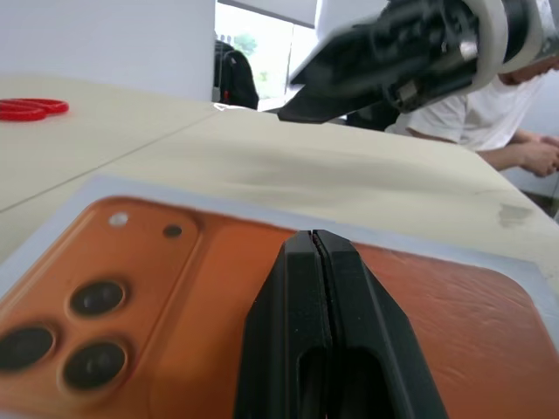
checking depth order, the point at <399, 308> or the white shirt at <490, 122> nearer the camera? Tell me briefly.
The point at <399, 308> is nearer.

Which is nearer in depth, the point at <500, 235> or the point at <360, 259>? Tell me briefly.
The point at <360, 259> sits closer.

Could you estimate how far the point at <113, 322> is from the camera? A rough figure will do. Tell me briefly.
10 centimeters.

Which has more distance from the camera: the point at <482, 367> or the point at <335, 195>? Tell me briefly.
The point at <335, 195> is deeper.

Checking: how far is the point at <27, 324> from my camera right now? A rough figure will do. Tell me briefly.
Roughly 9 centimeters from the viewpoint.

